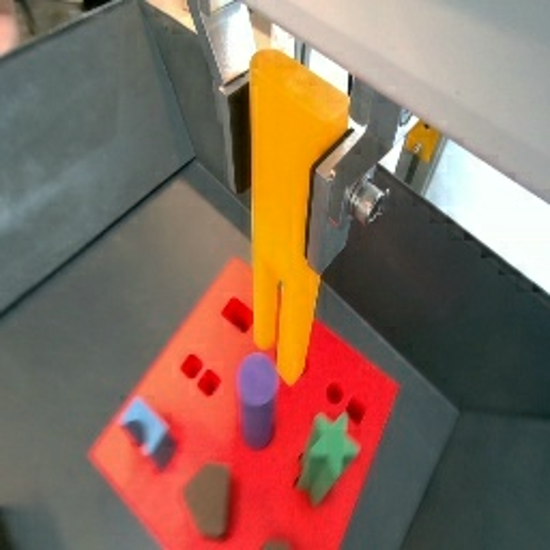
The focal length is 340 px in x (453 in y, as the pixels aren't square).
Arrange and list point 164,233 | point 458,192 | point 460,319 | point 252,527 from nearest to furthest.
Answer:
1. point 252,527
2. point 460,319
3. point 458,192
4. point 164,233

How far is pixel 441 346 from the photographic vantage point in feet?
1.295

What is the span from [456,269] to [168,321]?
0.350m

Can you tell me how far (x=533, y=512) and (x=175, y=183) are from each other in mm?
541

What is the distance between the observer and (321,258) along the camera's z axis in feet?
0.443

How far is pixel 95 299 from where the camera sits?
1.500ft

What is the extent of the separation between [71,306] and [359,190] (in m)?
0.455

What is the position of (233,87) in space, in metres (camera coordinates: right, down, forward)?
(-0.014, -0.055, 0.129)

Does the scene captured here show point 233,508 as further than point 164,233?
No

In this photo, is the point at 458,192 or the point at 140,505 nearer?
the point at 140,505

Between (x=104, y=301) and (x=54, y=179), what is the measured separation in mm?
152

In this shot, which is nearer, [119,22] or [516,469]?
[516,469]

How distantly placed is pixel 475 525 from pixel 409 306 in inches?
6.98

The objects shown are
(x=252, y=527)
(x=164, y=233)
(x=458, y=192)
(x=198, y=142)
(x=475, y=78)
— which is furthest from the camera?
(x=198, y=142)

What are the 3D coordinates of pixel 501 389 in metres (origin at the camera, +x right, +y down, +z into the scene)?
(0.255, 0.095, 0.364)

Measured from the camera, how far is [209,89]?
49.7 cm

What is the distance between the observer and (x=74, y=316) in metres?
0.445

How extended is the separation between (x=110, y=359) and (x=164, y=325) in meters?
0.072

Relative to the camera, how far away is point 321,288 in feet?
1.566

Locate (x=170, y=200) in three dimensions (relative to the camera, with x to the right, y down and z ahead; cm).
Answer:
(-15.8, -9.0, 54.1)

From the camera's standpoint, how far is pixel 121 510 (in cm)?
34.9

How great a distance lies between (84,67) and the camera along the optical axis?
0.490 metres

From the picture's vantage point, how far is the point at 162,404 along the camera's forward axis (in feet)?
1.142
